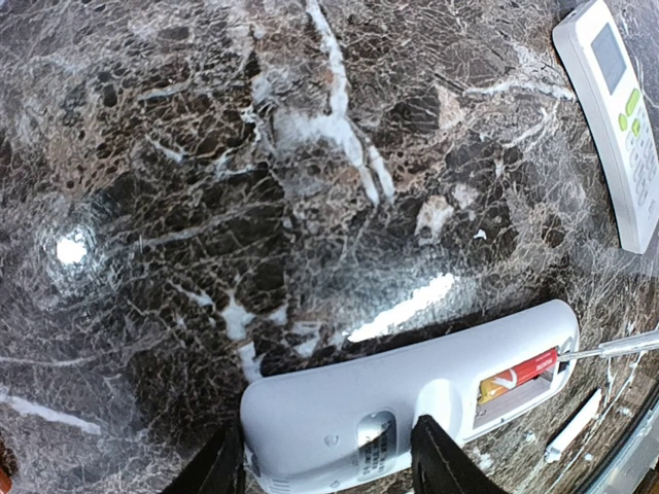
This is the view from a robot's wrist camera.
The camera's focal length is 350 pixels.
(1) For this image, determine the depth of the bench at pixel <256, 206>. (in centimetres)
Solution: 8.9
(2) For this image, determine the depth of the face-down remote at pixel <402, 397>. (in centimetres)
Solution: 9.2
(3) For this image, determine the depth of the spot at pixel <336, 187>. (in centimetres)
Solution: 9.5
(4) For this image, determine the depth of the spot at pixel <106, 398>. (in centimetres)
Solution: 8.3
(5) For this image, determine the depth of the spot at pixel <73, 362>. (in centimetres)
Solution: 7.8
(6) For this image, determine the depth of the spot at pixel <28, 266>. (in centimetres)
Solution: 7.0
